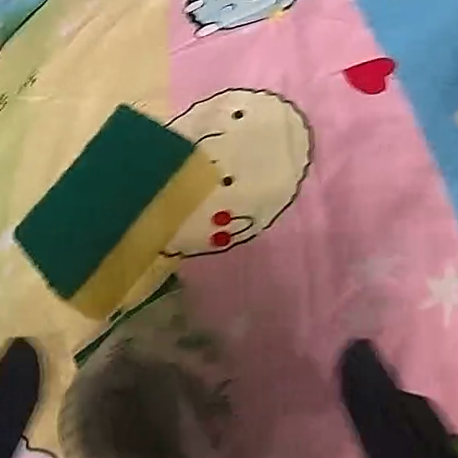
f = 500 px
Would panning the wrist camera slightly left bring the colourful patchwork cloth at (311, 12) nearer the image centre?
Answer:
no
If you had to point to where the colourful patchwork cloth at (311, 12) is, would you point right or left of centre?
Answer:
right
